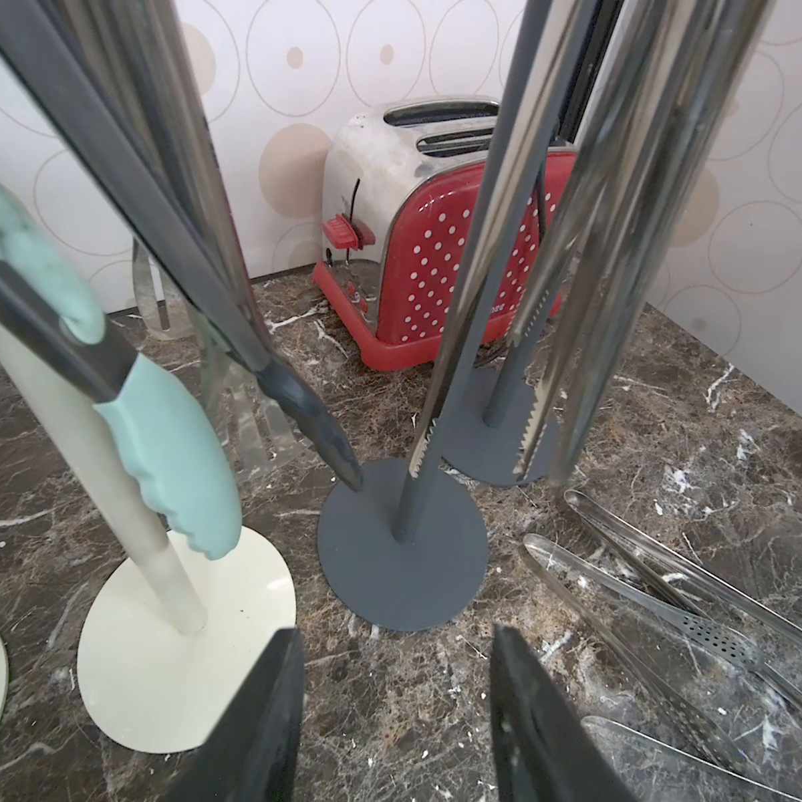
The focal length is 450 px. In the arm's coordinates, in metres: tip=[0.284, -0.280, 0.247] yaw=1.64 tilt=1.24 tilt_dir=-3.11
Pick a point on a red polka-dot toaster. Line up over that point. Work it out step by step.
Red polka-dot toaster: pixel (407, 154)
Spot straight below the gripper: (350, 786)
Error right in the image ≈ 0.014 m
Error up in the image ≈ 0.380 m
Image right, in the arm's axes = (cos(yaw), sin(yaw)) = (cos(1.64), sin(1.64)) = (-0.069, 0.998)
Image up, in the arm's axes = (-sin(yaw), cos(yaw)) = (-0.998, -0.069)
Move = error right * image right + error up * image up = 0.014 * (-0.069, 0.998) + 0.380 * (-0.998, -0.069) = (-0.380, -0.012) m
New position = tip + move = (0.284, -0.280) + (-0.380, -0.012) = (-0.096, -0.292) m
Distance to move = sqrt((-0.380)^2 + (-0.012)^2) = 0.380 m
Already lined up (within 0.02 m)? 0.380 >= 0.02, so no
